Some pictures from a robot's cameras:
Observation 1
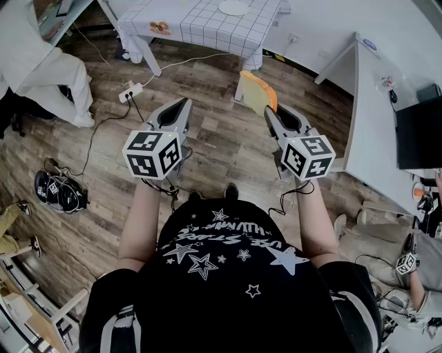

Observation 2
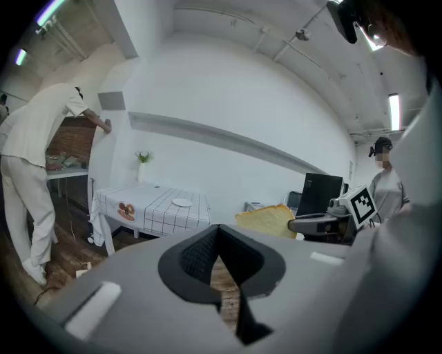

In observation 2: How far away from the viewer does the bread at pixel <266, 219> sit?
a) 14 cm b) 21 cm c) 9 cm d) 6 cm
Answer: b)
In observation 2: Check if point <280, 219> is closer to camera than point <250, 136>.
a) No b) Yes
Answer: b)
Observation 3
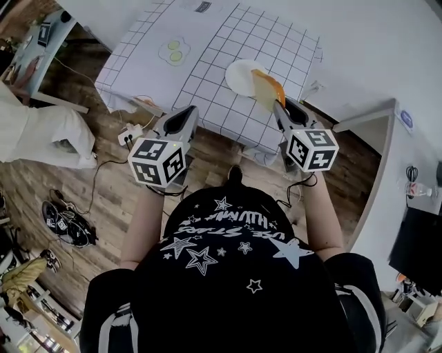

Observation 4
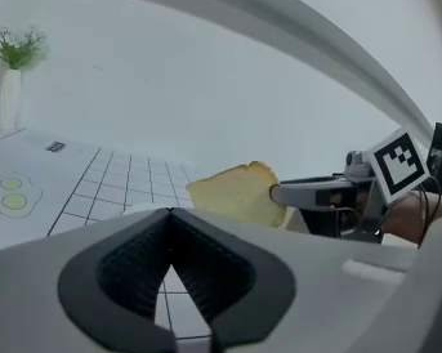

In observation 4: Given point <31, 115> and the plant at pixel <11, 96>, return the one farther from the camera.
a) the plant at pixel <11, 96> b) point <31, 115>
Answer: b)
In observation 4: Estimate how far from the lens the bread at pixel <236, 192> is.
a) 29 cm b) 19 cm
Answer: a)
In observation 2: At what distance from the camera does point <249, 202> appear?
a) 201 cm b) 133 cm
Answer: b)
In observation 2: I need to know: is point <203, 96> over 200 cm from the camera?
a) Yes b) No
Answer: b)
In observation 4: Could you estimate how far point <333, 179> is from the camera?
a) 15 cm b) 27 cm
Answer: b)
